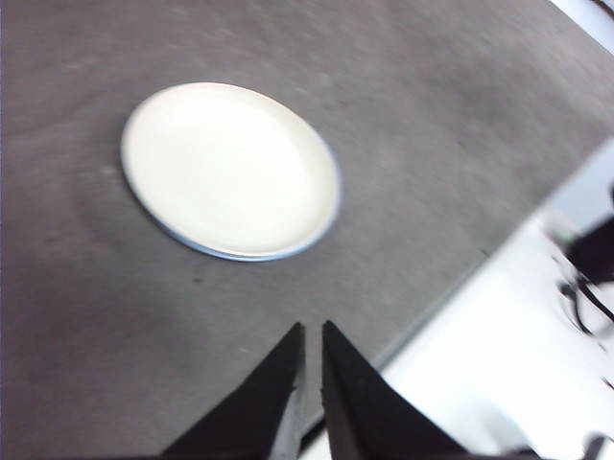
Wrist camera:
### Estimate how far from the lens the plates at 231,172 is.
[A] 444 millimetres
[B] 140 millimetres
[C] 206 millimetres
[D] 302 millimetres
[A] 444 millimetres

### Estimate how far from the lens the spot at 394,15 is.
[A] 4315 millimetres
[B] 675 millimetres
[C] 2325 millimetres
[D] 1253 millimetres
[B] 675 millimetres

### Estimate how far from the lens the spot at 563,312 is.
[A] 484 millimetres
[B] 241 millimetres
[A] 484 millimetres

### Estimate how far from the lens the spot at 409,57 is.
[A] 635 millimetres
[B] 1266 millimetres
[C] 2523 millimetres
[A] 635 millimetres

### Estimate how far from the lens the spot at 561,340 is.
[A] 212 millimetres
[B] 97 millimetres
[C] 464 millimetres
[C] 464 millimetres

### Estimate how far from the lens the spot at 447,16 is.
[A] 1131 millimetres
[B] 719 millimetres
[B] 719 millimetres

